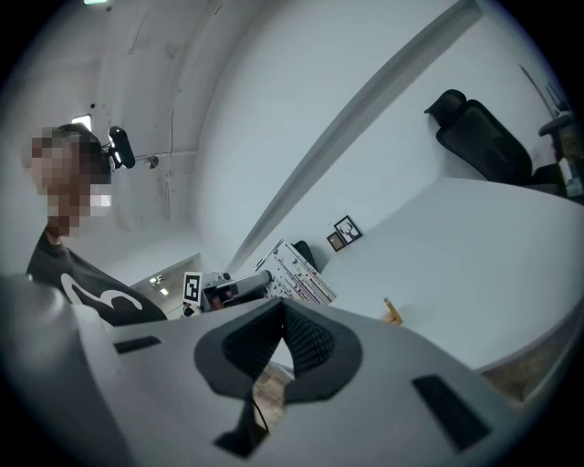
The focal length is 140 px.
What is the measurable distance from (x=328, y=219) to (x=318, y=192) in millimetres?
232

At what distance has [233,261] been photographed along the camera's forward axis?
2.16 metres

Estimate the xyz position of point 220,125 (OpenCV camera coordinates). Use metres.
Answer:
(-0.805, -1.238, 1.247)

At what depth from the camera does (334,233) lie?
1113 millimetres

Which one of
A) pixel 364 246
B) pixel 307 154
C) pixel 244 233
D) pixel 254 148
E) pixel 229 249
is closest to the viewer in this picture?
pixel 364 246

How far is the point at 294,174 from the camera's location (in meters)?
1.03

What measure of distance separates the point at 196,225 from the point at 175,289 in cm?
387.4

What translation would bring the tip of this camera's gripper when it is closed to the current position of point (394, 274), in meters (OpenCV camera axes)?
(0.333, 0.076, 0.257)

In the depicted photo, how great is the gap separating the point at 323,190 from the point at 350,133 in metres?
0.46

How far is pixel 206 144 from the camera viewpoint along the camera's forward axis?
150.4 cm

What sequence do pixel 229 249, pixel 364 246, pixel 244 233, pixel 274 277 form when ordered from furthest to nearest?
pixel 229 249
pixel 244 233
pixel 364 246
pixel 274 277

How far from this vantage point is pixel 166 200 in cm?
207.2

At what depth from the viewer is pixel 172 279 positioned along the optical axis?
14.129 feet

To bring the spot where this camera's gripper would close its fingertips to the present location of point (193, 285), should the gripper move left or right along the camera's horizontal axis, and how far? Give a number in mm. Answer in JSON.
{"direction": "left", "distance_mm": 185}

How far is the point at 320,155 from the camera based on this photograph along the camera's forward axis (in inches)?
37.50

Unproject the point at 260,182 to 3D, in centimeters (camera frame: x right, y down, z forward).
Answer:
(-27.5, -45.9, 120.6)

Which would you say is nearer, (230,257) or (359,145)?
(359,145)

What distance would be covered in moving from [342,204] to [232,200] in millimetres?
1229

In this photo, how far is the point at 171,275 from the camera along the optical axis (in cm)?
430.6

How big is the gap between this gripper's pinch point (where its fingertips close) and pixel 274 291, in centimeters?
14.5

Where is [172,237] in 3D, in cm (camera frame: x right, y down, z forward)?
(-242.2, 9.5, 234.1)

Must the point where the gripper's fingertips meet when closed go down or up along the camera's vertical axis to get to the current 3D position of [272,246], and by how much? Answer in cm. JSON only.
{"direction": "down", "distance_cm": 11.2}

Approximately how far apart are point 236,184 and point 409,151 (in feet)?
5.03

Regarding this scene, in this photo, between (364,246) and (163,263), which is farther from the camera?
(163,263)

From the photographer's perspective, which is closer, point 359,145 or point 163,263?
point 359,145

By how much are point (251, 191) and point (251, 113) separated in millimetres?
735

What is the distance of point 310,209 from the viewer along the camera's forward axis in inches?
46.45
